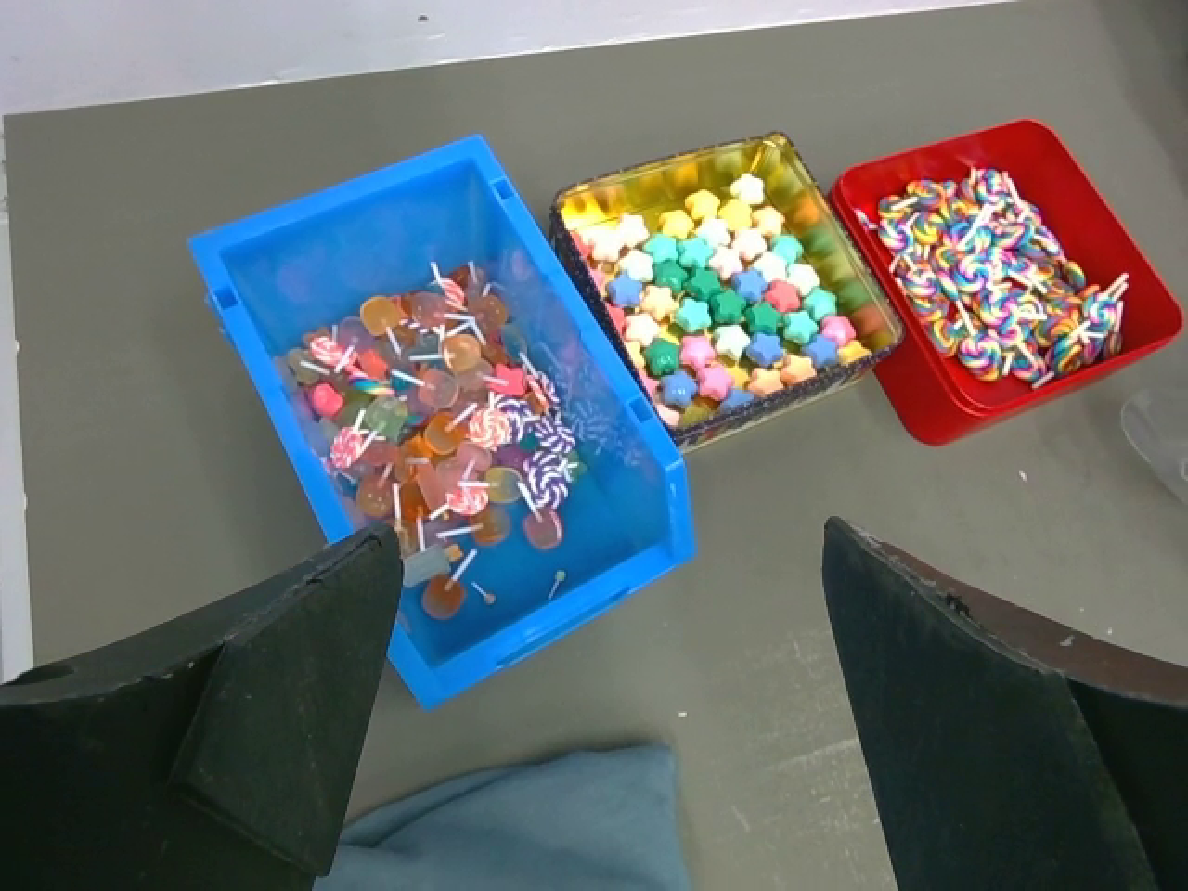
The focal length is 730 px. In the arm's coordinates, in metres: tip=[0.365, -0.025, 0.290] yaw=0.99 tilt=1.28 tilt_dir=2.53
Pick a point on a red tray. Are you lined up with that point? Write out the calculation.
Red tray: pixel (942, 403)
Going straight down, the gripper lands at: (554, 674)
Offset right in the picture ≈ 0.228 m
Offset up in the picture ≈ 0.157 m
Picture right, in the arm's axes = (cos(yaw), sin(yaw)) = (cos(0.99), sin(0.99)) = (0.549, 0.836)
Picture up, in the arm's axes = (-sin(yaw), cos(yaw)) = (-0.836, 0.549)
Move = offset right × picture right + offset up × picture up = 0.228 × (0.549, 0.836) + 0.157 × (-0.836, 0.549) = (-0.006, 0.277) m
Target = tip + move = (0.365, -0.025) + (-0.006, 0.277) = (0.359, 0.252) m
Distance to move = √((-0.006)² + 0.277²) = 0.277 m
Lined up (within 0.02 m)? 0.277 ≥ 0.02, so no
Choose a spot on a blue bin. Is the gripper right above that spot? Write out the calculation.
Blue bin: pixel (294, 268)
Going straight down, the gripper lands at: (554, 674)
Offset right in the picture ≈ -0.143 m
Offset up in the picture ≈ 0.187 m
Picture right, in the arm's axes = (cos(yaw), sin(yaw)) = (cos(0.99), sin(0.99)) = (0.549, 0.836)
Picture up, in the arm's axes = (-sin(yaw), cos(yaw)) = (-0.836, 0.549)
Move = offset right × picture right + offset up × picture up = -0.143 × (0.549, 0.836) + 0.187 × (-0.836, 0.549) = (-0.235, -0.017) m
Target = tip + move = (0.365, -0.025) + (-0.235, -0.017) = (0.130, -0.042) m
Distance to move = √((-0.235)² + (-0.017)²) = 0.236 m
Lined up (within 0.02 m)? 0.236 ≥ 0.02, so no
